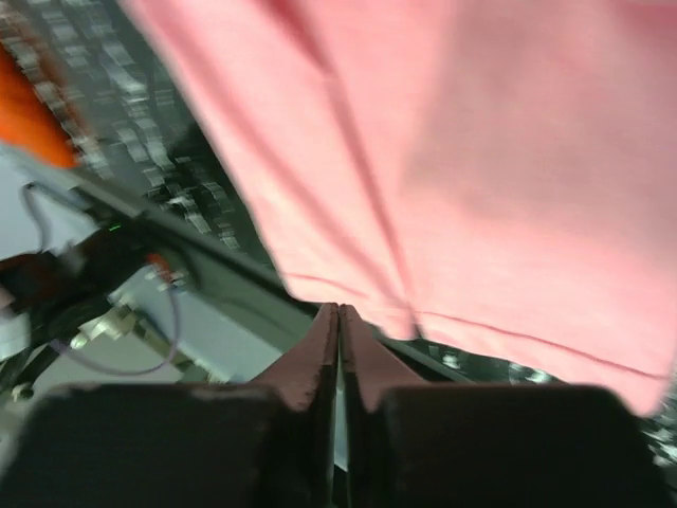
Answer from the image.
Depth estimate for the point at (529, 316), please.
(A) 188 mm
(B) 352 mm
(A) 188 mm
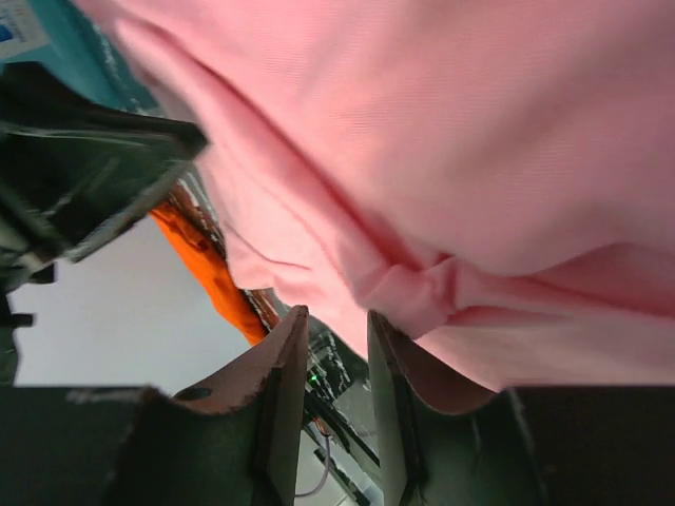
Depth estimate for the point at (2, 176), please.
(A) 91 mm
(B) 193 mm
(B) 193 mm
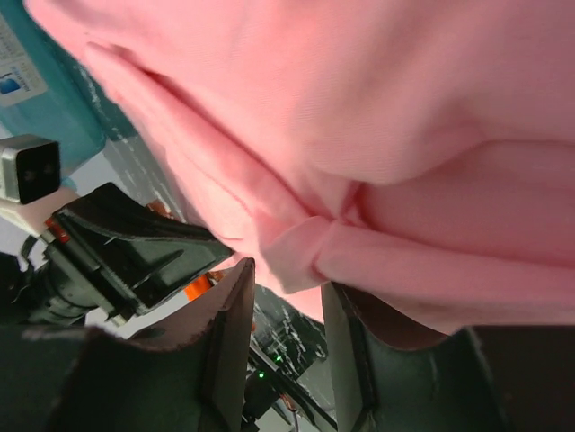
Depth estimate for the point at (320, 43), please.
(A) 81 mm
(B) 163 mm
(A) 81 mm
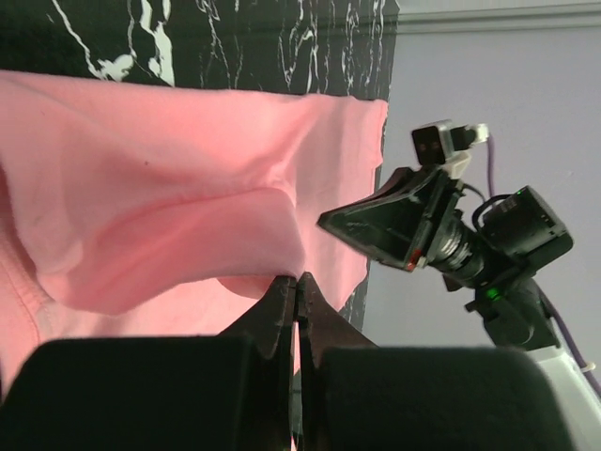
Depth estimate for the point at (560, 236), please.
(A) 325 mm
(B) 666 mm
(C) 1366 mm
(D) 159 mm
(A) 325 mm
